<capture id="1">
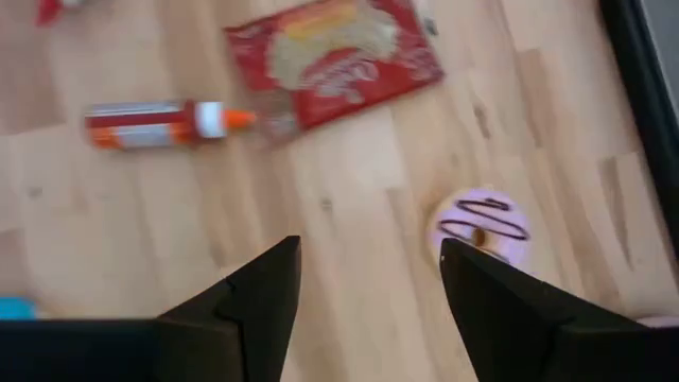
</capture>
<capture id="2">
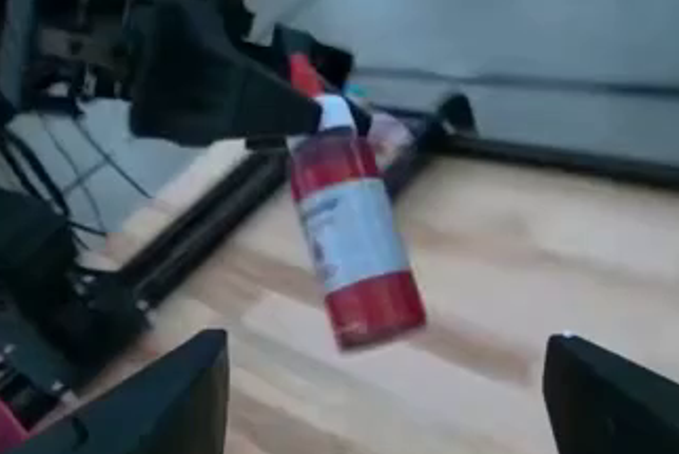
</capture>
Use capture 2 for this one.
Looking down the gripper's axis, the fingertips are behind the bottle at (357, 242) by 147 mm.
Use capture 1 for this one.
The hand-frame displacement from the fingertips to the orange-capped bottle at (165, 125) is 140 mm left, 14 mm up and 159 mm forward.
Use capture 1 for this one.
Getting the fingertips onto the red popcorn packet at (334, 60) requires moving 16 mm left, 58 mm up and 210 mm forward.
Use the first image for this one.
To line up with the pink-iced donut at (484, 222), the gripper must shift right.
